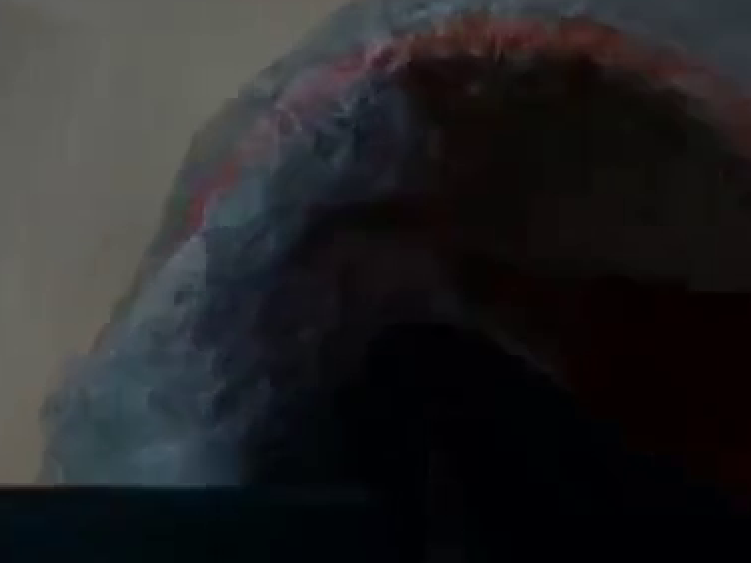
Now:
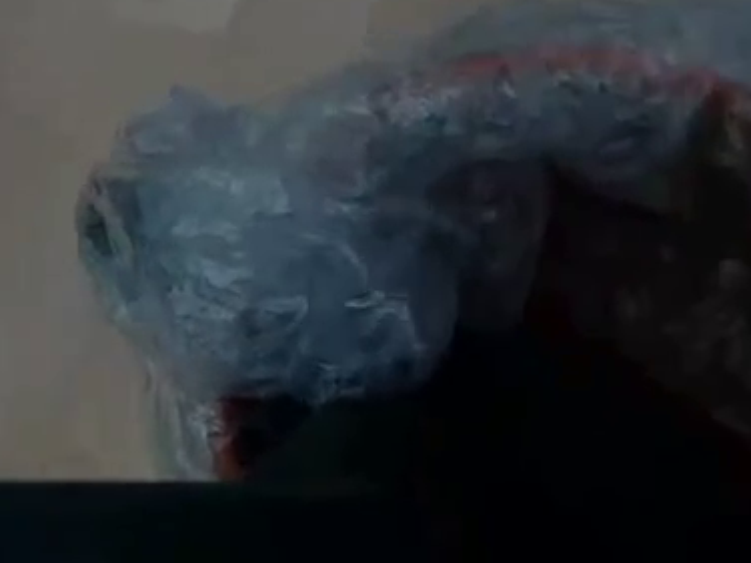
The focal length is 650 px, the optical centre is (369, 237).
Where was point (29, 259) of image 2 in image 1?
[38, 173]
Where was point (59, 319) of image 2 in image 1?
[71, 233]
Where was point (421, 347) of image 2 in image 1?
on the gripper
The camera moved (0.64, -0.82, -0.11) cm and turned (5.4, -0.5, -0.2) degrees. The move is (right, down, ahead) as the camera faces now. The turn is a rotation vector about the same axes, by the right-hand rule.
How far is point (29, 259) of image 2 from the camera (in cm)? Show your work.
Same point in image 1: (38, 173)
Lens distortion: small
With the camera's turn undone = (38, 173) rotated by (-5.4, 0.5, 0.2) degrees = (47, 233)
Disparity in y = 233 - 259 = -26 px
Pixels from centre = 233 - 237 = -4 px
Depth = (focal length * move down - pixels from centre * move ahead) / disparity = (650 * (-0.82) - (-4) * (-0.11)) / (-26) = (-533 - 0.44) / (-26) = -533.44 / (-26) = 20.5 cm
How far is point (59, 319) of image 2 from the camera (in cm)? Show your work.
Same point in image 1: (71, 233)
Lens distortion: small
With the camera's turn undone = (71, 233) rotated by (-5.4, 0.5, 0.2) degrees = (77, 293)
Disparity in y = 293 - 319 = -26 px
Pixels from centre = 293 - 237 = 56 px
Depth = (focal length * move down - pixels from centre * move ahead) / disparity = (650 * (-0.82) - 56 * (-0.11)) / (-26) = (-533 - (-6.16)) / (-26) = -526.84 / (-26) = 20.3 cm
